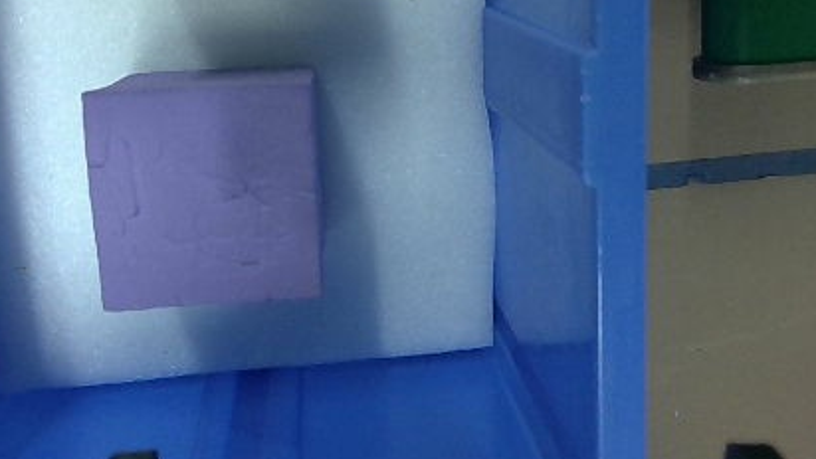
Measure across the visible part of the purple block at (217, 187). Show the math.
True size: about 6.0 cm
Edges: (91, 194), (317, 183)
Apparent size = sqrt((317 - 91)^2 + (194 - 183)^2) = 226 px
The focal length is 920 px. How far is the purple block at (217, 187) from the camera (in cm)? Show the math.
Distance from the camera = focal length * true size / apparent size = 920 * 6.0 / 226 = 24.4 cm
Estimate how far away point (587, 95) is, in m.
0.20
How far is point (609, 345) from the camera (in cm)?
21.2
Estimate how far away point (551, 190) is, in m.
0.24
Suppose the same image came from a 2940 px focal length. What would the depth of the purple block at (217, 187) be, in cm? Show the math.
Distance from the camera = focal length * true size / apparent size = 2940 * 6.0 / 226 = 78.1 cm
